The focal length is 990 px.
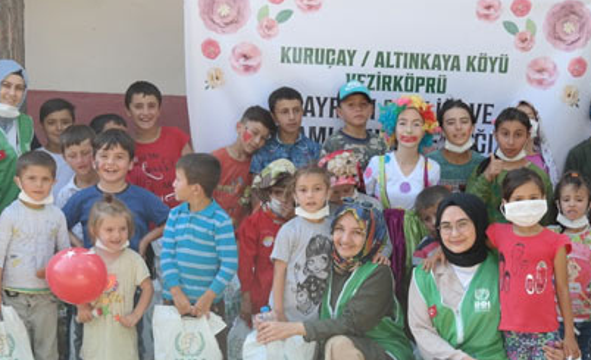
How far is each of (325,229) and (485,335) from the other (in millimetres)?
834

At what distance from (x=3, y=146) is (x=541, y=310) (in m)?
2.63

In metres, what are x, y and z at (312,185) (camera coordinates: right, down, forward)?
(0.07, 0.03, 4.24)

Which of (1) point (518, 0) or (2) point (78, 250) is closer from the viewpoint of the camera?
(2) point (78, 250)

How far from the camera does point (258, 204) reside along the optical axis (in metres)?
4.77

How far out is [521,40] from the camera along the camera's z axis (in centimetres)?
538

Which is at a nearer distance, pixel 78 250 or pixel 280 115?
pixel 78 250

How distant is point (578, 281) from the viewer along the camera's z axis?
14.3 ft

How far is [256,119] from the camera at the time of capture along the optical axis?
4927 mm

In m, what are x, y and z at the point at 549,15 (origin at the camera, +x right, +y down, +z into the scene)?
(1.37, -0.89, 5.40)

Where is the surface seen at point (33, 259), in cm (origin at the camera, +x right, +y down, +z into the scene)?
(-116, 35, 436)

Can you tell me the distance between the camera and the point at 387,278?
4190mm

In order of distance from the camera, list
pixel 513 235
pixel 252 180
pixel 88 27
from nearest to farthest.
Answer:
pixel 513 235
pixel 252 180
pixel 88 27

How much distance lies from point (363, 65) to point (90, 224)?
1.80 metres

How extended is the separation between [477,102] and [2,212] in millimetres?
2541

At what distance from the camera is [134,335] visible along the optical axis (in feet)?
14.5

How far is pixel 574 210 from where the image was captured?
14.3ft

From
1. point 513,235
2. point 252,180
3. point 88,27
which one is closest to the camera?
point 513,235

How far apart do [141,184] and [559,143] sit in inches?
86.7

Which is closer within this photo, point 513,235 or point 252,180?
point 513,235

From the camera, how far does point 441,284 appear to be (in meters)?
4.07

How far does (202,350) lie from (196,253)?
0.43 metres

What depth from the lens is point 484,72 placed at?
5.38 metres
